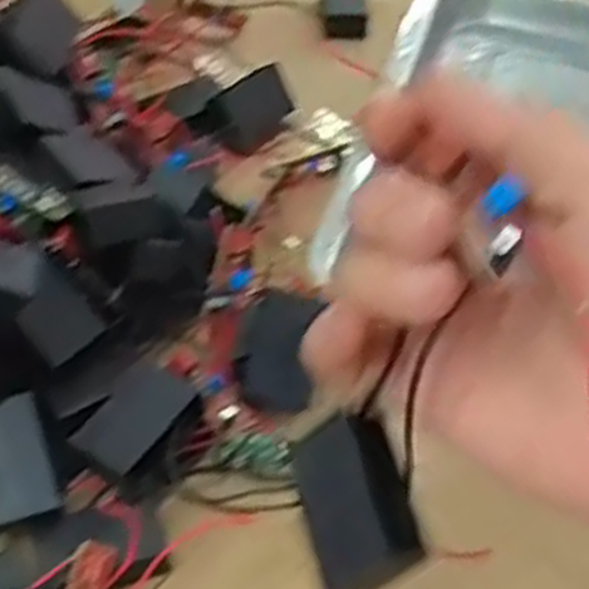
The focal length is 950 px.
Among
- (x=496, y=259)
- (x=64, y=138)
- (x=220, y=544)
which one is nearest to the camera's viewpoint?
(x=496, y=259)

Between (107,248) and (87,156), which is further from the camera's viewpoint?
(87,156)

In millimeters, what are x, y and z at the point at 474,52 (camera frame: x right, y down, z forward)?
(111, -150, 615)

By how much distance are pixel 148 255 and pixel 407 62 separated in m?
0.239

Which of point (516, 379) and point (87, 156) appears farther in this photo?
point (87, 156)

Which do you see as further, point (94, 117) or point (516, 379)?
point (94, 117)

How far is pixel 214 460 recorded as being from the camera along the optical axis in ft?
1.263

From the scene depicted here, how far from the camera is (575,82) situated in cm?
60.4

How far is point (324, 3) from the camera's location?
0.629 metres

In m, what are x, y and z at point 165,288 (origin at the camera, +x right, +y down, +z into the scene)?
(-0.055, -0.002, 0.405)

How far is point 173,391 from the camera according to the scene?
36.9 cm

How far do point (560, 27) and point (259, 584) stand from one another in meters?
0.417

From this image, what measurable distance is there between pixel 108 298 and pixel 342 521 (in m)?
0.180

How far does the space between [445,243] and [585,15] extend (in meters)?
0.447

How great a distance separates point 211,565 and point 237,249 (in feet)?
0.454

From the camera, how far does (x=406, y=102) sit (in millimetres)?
237

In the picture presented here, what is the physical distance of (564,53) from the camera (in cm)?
60.4

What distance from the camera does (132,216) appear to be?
1.256 feet

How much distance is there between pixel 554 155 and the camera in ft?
0.733

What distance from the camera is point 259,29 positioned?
1.981 feet

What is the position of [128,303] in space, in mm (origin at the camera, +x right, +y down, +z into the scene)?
(-71, 4, 403)

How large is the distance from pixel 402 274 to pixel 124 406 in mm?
181

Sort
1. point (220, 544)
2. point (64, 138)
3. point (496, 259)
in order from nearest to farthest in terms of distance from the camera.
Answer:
point (496, 259) → point (220, 544) → point (64, 138)
